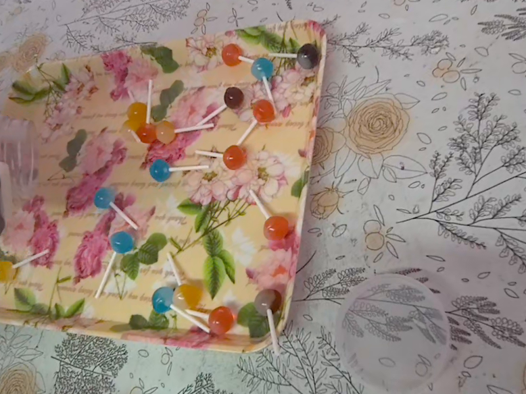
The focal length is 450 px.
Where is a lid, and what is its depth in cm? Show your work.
Location: (393, 328)
Edges: (340, 315), (448, 351)
Apparent size = √((448 - 340)² + (351 - 315)²) = 114 px
Actual size ≈ 5.6 cm
Distance = focal length × actual size / apparent size = 450 × 5.6 / 114 = 22.1 cm
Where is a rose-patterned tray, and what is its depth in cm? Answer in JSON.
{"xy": [199, 219], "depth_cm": 30.0}
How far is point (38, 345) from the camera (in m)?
0.314
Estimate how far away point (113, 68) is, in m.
0.389
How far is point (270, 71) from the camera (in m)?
0.318
